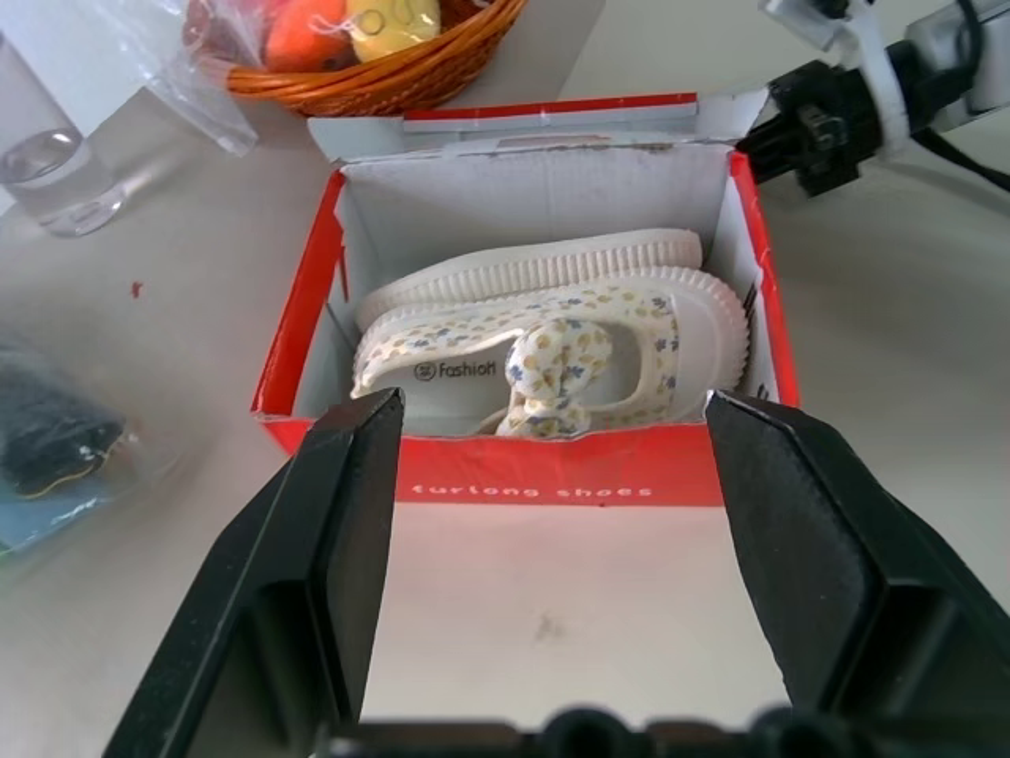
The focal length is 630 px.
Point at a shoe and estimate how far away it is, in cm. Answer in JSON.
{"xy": [485, 275], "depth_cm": 27.7}
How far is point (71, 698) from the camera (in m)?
0.258
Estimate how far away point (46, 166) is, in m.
0.400
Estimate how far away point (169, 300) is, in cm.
38.6
